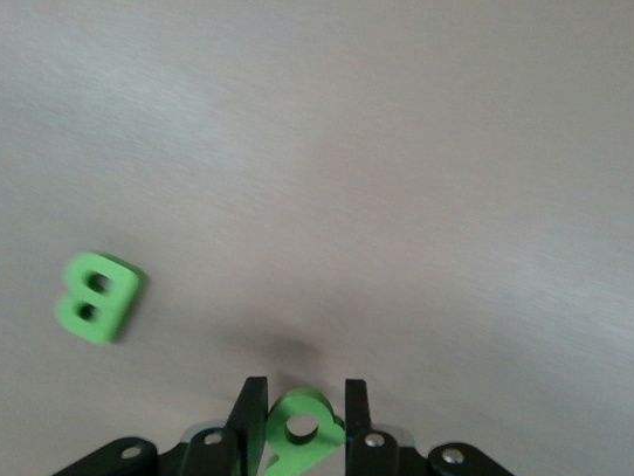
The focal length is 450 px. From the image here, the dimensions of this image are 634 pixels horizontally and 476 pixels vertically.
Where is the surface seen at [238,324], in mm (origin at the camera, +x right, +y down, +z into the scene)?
(-31, 34, 178)

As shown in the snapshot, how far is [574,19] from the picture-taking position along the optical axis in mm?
174

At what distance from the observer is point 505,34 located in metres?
0.174

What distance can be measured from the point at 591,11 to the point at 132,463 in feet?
0.715

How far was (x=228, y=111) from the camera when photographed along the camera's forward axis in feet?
0.576

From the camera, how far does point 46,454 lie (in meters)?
0.180

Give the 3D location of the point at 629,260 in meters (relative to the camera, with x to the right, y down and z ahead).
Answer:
(0.126, 0.009, 0.177)

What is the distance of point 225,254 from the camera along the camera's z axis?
0.177 m

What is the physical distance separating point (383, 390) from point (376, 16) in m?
0.146

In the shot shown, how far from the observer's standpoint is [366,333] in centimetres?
17.8

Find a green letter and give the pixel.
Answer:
(297, 433)

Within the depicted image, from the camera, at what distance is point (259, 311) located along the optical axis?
0.178 m

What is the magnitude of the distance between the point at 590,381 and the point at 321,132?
5.82 inches

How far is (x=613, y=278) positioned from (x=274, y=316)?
13.7 cm

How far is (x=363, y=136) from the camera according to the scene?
0.176 meters
